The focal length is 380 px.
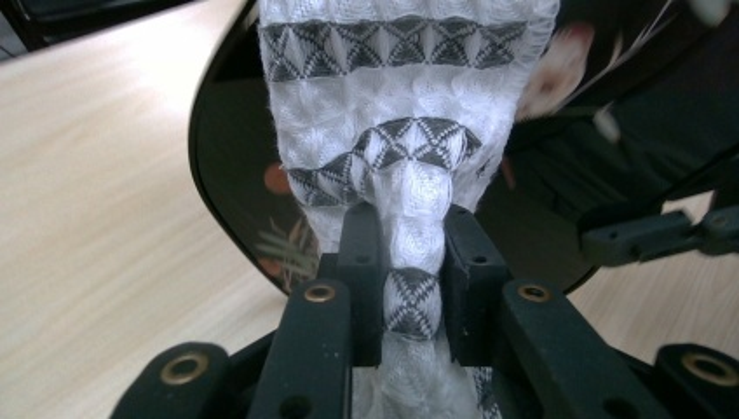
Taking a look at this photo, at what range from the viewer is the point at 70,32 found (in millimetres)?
750

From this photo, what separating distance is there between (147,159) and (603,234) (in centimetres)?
30.3

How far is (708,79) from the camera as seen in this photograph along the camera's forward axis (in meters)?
0.117

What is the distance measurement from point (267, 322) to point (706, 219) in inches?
8.97

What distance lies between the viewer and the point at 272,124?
0.134 m

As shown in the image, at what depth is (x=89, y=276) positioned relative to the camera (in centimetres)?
23.7

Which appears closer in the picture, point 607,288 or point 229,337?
point 229,337

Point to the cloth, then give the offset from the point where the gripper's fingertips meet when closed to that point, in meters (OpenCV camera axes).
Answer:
(410, 131), offset (0.000, -0.025, -0.029)

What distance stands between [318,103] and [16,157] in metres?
0.306

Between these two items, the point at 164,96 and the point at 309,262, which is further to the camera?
the point at 164,96

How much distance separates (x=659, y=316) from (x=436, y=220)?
0.292 meters

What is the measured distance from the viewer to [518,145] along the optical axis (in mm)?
137

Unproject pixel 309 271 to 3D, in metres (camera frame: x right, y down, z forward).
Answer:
(-0.032, 0.033, 0.200)

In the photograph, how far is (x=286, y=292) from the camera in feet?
0.716

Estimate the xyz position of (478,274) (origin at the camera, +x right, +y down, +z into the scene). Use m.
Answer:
(0.019, 0.012, 0.067)

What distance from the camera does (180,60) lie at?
13.75 inches

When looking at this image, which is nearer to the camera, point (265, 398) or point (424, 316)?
point (265, 398)

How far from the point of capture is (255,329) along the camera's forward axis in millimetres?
233
